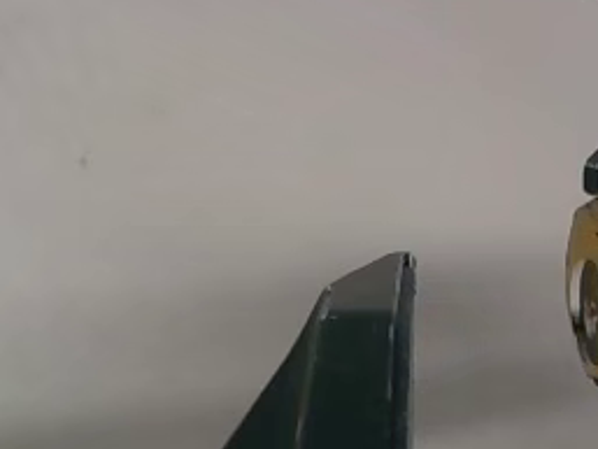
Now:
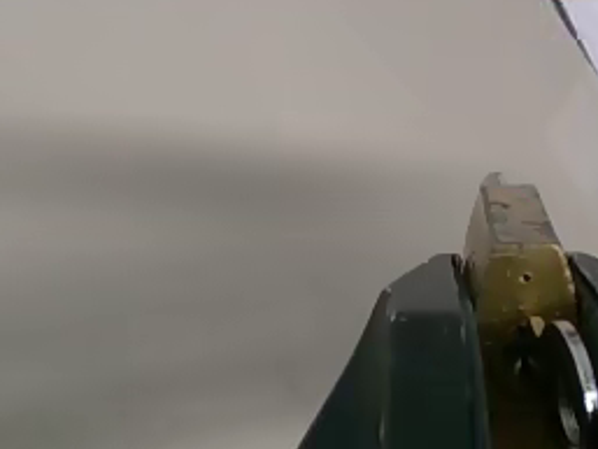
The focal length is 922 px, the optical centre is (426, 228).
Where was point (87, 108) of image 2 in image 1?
[247, 225]
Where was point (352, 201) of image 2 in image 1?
[487, 282]
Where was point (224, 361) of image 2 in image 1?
hidden
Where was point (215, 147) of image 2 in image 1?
[358, 247]
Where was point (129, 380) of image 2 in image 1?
out of view
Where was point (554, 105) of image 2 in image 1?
out of view
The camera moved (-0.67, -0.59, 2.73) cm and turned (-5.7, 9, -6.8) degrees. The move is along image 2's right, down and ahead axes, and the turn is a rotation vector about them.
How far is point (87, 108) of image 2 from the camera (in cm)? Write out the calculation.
In image 1: (247, 225)
Lens distortion: small
With the camera's turn undone = (247, 225) rotated by (5.7, -9, 6.8) degrees = (96, 100)
Shift in x = 96 − 87 = 9 px, too small to triangulate
Depth by eye ≈ 26.3 cm
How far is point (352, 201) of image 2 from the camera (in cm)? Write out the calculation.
In image 1: (487, 282)
Lens distortion: small
With the camera's turn undone = (487, 282) rotated by (5.7, -9, 6.8) degrees = (341, 188)
Shift in y = 188 − 201 = -13 px
Pixels from centre = 188 − 228 = -40 px
Depth = (focal length × move down − pixels from centre × move ahead) ÷ shift = (922 × (-0.59) − (-40) × 2.73) ÷ (-13) = (-543.98 − (-109.2)) ÷ (-13) = -434.78 ÷ (-13) = 33.4 cm
